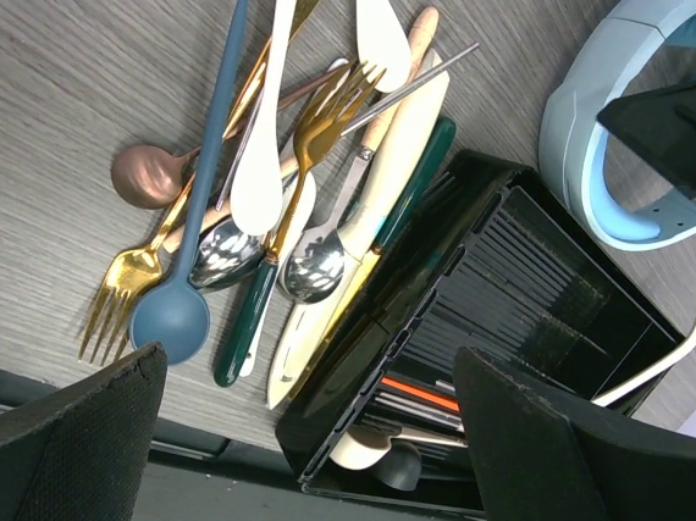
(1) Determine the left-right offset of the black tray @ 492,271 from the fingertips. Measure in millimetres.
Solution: right: 125 mm
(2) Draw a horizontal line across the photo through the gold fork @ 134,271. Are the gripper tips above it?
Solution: no
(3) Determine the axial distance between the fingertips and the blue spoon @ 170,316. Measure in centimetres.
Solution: roughly 6.6 cm
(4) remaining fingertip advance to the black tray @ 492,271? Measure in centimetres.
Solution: roughly 15.1 cm
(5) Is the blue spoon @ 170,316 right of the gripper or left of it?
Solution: left
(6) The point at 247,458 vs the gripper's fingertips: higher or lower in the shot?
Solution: lower
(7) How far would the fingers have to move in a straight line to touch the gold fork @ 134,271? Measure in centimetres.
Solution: roughly 12.4 cm
